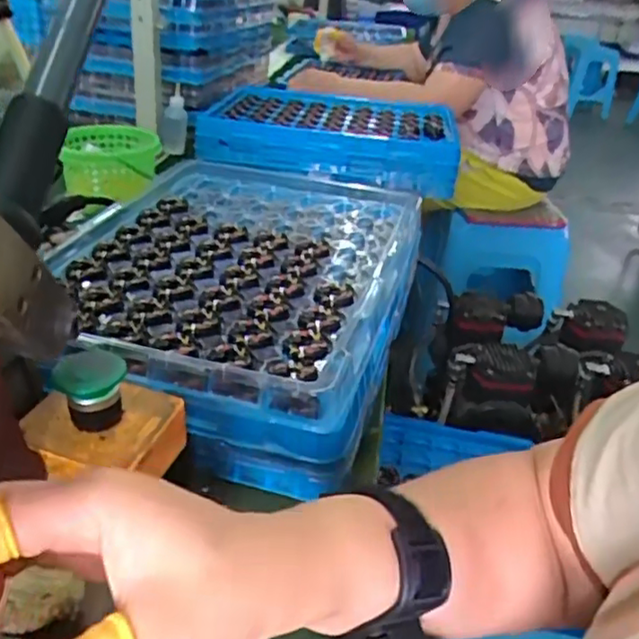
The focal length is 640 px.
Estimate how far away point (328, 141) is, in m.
0.99
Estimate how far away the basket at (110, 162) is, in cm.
79.8
